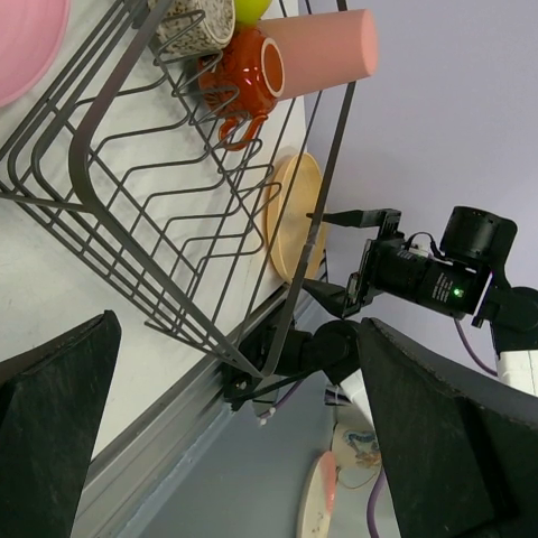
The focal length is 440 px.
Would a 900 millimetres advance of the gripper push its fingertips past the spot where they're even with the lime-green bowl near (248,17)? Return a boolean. True
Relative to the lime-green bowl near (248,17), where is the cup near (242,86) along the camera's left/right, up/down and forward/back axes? Left by 5 millimetres; down by 74 millimetres; back by 21 millimetres.
